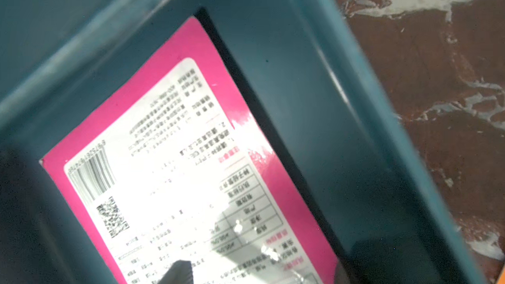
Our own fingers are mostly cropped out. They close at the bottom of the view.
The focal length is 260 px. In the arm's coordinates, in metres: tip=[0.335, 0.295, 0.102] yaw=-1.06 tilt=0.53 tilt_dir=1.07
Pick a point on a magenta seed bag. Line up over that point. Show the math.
Magenta seed bag: at (186, 157)
Where the gripper would land: (273, 255)
Error right in the picture ≈ -0.035 m
Error up in the picture ≈ 0.037 m
Picture right, in the arm's axes = (cos(yaw), sin(yaw)) = (cos(-1.06), sin(-1.06)) = (0.489, -0.872)
Picture up, in the arm's axes = (-sin(yaw), cos(yaw)) = (0.872, 0.489)
Move = error right × picture right + error up × picture up = -0.035 × (0.489, -0.872) + 0.037 × (0.872, 0.489) = (0.015, 0.049) m
New position = tip + move = (0.335, 0.295) + (0.015, 0.049) = (0.350, 0.344) m
Length of the move = √(0.015² + 0.049²) = 0.051 m
Lined up already (within 0.02 m)? 0.051 ≥ 0.02, so no
